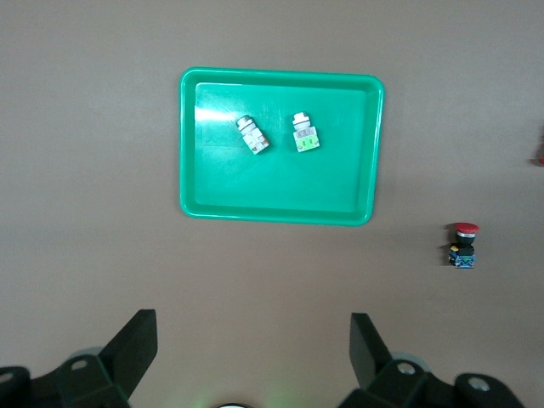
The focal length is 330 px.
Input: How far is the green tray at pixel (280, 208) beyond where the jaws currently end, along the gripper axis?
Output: 441 mm
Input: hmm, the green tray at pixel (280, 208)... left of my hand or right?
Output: right
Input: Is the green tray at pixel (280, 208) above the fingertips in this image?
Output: yes
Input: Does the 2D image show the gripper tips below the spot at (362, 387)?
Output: no
